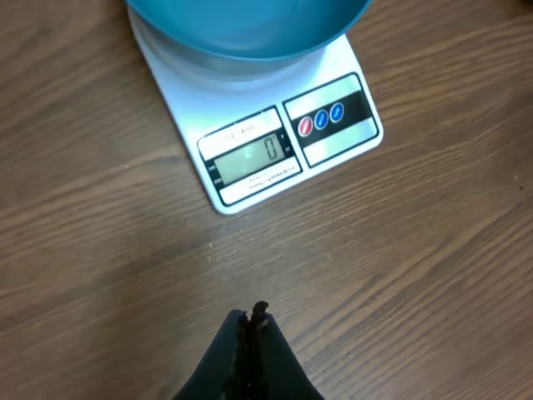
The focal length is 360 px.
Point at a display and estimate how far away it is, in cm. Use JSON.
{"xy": [254, 156], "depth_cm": 27.2}
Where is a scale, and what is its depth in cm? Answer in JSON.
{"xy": [273, 126], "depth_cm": 27.4}
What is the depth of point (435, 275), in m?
0.31
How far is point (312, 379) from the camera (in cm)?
28.8
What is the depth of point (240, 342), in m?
0.07
